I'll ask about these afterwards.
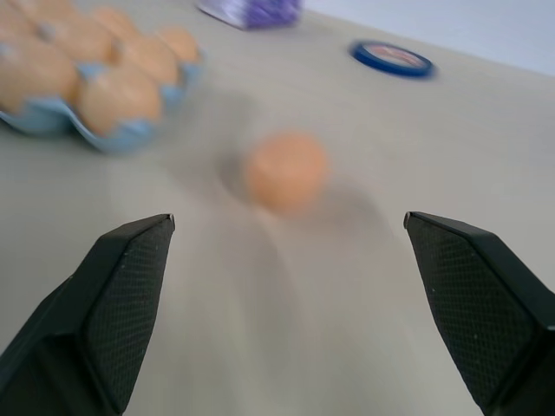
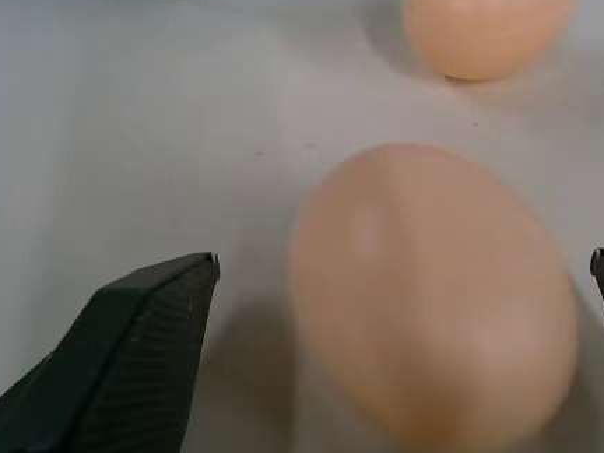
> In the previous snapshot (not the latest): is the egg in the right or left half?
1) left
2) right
1)
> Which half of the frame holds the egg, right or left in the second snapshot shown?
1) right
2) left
1)
